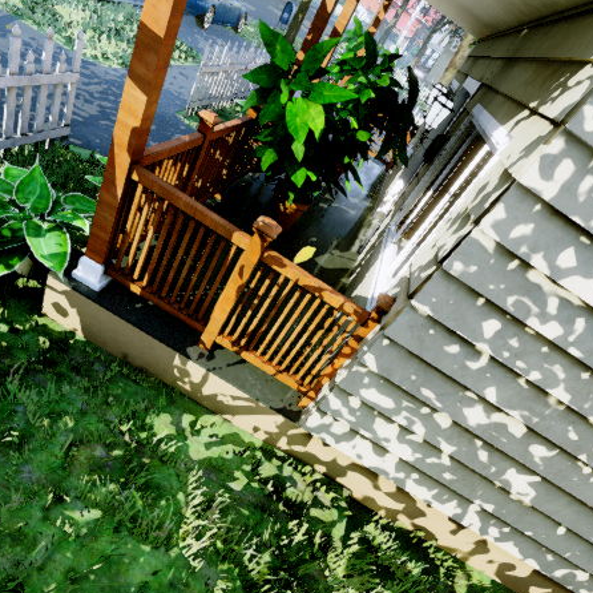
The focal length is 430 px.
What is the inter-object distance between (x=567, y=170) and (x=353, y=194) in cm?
563

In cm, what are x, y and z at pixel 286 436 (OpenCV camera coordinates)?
(-7, 104, 305)

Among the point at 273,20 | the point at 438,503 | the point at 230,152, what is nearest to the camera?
the point at 438,503

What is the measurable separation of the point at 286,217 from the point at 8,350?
9.75ft

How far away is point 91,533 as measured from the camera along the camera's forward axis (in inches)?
85.8

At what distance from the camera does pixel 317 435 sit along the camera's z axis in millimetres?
2927

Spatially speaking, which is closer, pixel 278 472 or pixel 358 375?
pixel 358 375

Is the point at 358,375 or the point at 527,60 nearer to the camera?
the point at 358,375

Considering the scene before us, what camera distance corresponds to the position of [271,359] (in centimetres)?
332

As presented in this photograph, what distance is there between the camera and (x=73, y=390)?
2764 millimetres

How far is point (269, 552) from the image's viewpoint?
252cm

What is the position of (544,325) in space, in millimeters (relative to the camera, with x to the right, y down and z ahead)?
(1268, 155, 2148)

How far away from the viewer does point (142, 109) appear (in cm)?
235

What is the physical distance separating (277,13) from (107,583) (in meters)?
31.5

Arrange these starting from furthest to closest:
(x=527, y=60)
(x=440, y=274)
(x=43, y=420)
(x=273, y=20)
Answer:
(x=273, y=20), (x=527, y=60), (x=43, y=420), (x=440, y=274)

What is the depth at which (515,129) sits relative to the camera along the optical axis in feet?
7.74

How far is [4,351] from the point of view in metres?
2.72

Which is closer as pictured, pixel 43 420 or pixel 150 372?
pixel 43 420

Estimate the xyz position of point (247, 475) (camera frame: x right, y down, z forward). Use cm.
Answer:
(-34, 126, 287)

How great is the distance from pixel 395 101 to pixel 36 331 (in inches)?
138

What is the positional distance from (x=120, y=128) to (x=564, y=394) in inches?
112

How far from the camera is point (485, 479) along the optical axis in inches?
108

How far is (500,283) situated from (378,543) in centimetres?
209
